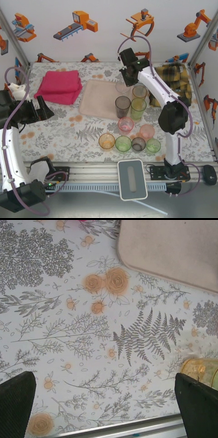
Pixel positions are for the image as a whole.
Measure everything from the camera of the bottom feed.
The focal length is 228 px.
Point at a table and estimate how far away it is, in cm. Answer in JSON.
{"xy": [35, 324], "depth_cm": 34.3}
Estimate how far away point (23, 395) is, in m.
0.128
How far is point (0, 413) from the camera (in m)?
0.100
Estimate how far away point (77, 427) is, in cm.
38.9
